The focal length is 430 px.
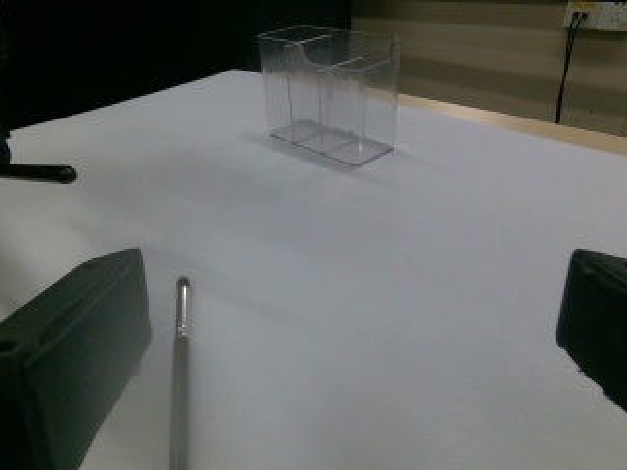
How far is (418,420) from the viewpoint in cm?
18.1

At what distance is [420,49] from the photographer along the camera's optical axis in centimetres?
153.5

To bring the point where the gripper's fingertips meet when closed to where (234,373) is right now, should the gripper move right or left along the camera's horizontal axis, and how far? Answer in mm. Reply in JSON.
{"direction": "left", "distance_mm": 48}

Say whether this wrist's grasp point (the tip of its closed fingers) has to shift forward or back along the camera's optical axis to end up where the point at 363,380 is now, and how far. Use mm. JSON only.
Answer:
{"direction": "forward", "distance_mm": 86}

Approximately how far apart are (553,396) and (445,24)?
151.5 centimetres

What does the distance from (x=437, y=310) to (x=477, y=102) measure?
1449mm

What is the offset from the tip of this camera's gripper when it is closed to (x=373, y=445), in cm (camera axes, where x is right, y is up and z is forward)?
(1.5, -7.8, 6.0)

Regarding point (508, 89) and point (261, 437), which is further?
point (508, 89)

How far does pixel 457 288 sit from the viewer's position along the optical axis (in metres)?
0.246

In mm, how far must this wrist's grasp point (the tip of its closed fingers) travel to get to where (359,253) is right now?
168

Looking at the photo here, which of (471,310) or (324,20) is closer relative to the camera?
(471,310)

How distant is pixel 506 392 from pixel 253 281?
149 mm

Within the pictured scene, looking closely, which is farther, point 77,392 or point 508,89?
point 508,89

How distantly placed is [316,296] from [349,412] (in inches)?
3.00

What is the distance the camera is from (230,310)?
0.242 metres

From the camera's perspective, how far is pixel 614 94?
4.025 feet

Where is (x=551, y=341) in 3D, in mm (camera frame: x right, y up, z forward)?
(119, -53, 210)

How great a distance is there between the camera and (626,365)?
74mm

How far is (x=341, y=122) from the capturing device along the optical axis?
0.368 metres

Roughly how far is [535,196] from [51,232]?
0.371m

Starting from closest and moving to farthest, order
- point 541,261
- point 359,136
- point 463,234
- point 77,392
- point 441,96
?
point 77,392
point 541,261
point 463,234
point 359,136
point 441,96

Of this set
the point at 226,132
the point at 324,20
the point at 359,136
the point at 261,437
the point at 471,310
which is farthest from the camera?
the point at 324,20

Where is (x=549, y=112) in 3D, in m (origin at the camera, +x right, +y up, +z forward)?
(0.757, 0.392, 1.353)

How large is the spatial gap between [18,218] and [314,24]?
118.3 cm

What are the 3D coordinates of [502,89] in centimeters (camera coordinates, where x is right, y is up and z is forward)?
(63.2, 48.8, 141.3)

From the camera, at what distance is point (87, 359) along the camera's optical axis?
0.218 feet

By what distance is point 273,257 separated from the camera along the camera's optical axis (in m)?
0.281
